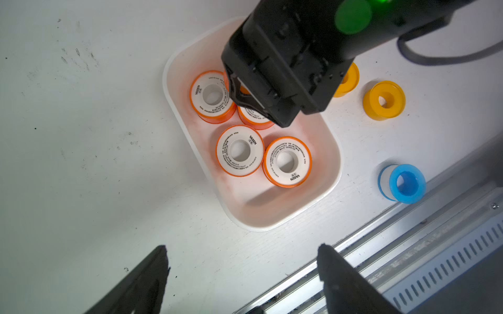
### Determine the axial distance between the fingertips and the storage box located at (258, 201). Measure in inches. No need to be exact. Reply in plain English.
Along where the gripper points, the separation between its tips and the storage box located at (258, 201) is 6 in.

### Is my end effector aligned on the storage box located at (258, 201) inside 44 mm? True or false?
false

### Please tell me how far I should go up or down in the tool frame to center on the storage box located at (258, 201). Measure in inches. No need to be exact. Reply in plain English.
For the arm to point straight at the storage box located at (258, 201), its up/down shift in the end effector's frame is 4 in down.

